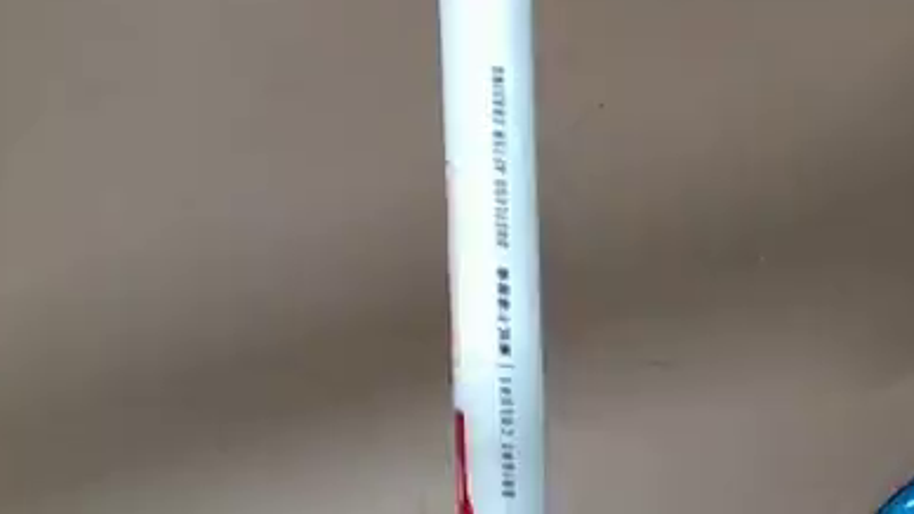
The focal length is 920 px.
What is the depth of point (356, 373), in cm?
61.2
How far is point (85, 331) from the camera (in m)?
0.569
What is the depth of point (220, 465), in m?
0.617
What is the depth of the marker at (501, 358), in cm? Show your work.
Real size ~ 1.4 cm
Edges: (452, 360), (539, 358)
Size in pixels = sqrt((539 - 452)**2 + (360 - 358)**2) = 87 px
Distance from the camera = focal length * real size / size in pixels = 920 * 1.4 / 87 = 14.8 cm
